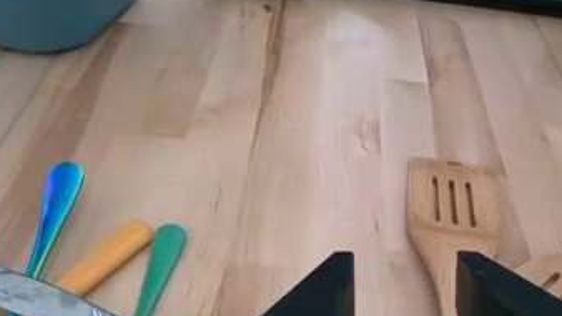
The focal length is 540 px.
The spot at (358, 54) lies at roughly 19 inches from the camera.
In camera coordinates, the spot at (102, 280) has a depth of 12 inches.
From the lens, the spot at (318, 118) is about 16 inches away.
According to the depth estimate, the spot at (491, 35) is 21 inches from the camera.
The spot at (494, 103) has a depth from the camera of 17 inches.
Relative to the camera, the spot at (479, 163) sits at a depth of 15 inches.
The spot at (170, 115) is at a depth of 16 inches.
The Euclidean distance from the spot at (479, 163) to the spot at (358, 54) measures 6 inches.
